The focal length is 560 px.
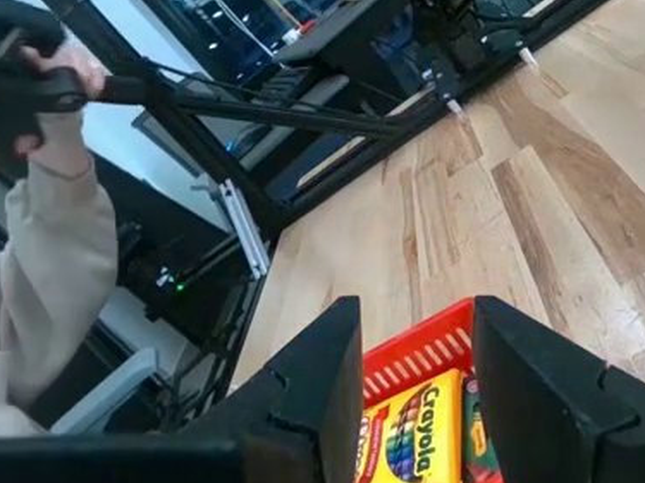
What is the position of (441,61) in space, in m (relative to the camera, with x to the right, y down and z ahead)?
(0.158, -0.239, 0.722)

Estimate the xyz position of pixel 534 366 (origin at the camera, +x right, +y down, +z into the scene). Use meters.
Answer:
(0.029, 0.017, 0.073)

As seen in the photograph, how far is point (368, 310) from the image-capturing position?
1.581 ft

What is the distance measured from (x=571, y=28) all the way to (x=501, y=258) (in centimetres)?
40.0

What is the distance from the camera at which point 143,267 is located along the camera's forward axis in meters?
0.933

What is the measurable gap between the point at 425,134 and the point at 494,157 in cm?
19.9

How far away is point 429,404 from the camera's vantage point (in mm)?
281

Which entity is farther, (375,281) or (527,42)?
(527,42)

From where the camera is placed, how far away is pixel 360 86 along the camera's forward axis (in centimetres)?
113.0

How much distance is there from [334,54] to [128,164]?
269.2 cm

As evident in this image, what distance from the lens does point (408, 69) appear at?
1.155 meters

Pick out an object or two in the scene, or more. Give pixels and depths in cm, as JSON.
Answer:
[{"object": "red basket", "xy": [418, 353], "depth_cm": 30.9}, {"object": "yellow-and-green crayon box", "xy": [413, 437], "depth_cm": 27.1}]

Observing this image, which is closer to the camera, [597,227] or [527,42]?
[597,227]

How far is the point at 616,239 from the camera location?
33.0 cm

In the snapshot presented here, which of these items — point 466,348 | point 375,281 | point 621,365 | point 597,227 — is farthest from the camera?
point 375,281

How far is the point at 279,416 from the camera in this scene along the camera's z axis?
63 mm

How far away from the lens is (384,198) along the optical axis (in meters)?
0.649

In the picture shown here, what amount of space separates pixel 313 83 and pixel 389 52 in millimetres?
194
